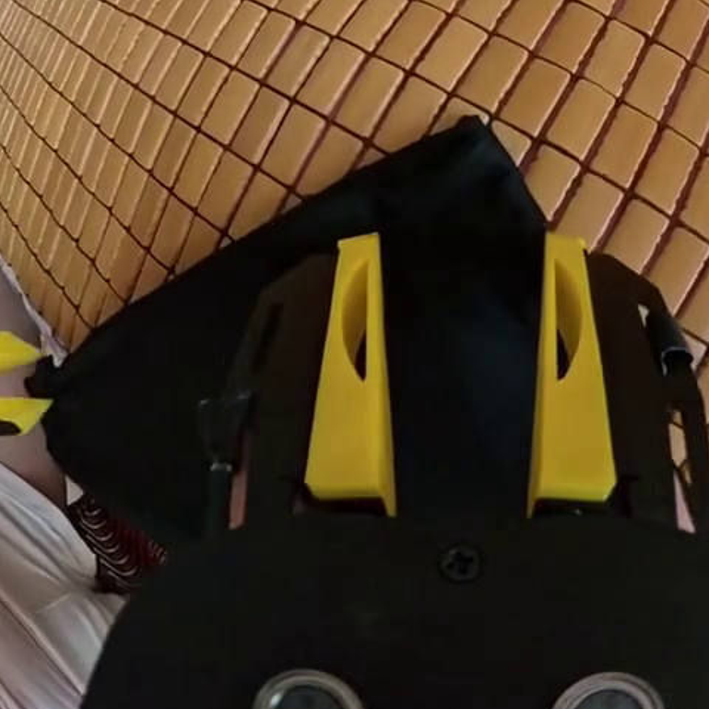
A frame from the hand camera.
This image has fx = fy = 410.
Q: Find the depth of the point at (x=702, y=222). Use mm. Use a full sentence.
A: Seen from the camera, the point at (x=702, y=222) lies at a depth of 156 millimetres.
Q: Find the depth of the point at (x=423, y=16). Use mm. Use a full sentence.
A: Seen from the camera, the point at (x=423, y=16) lies at a depth of 182 millimetres.
Q: Find the depth of the point at (x=576, y=144). Use mm. Use a full sentence.
A: Seen from the camera, the point at (x=576, y=144) lies at a depth of 171 millimetres.
